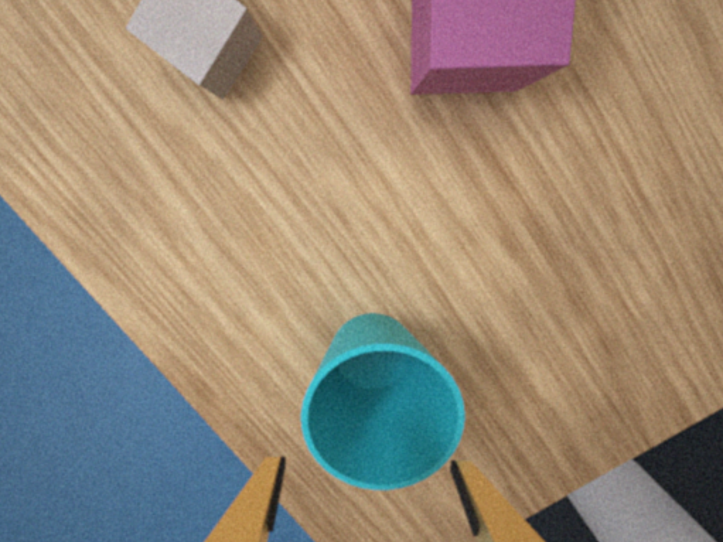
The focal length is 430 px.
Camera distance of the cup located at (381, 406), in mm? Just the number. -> 247
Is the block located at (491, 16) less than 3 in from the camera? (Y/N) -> N
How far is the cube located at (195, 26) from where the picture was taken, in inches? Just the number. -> 7.4
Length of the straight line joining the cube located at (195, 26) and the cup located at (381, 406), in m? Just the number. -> 0.213
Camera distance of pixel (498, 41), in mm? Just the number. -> 177
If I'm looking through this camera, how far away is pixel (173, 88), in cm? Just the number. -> 22.7
